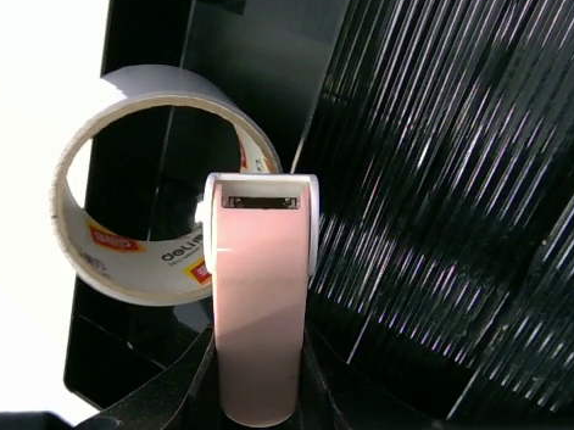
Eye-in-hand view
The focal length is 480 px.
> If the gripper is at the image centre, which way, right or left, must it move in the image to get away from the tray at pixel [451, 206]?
left
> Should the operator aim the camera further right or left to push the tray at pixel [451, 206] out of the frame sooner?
left
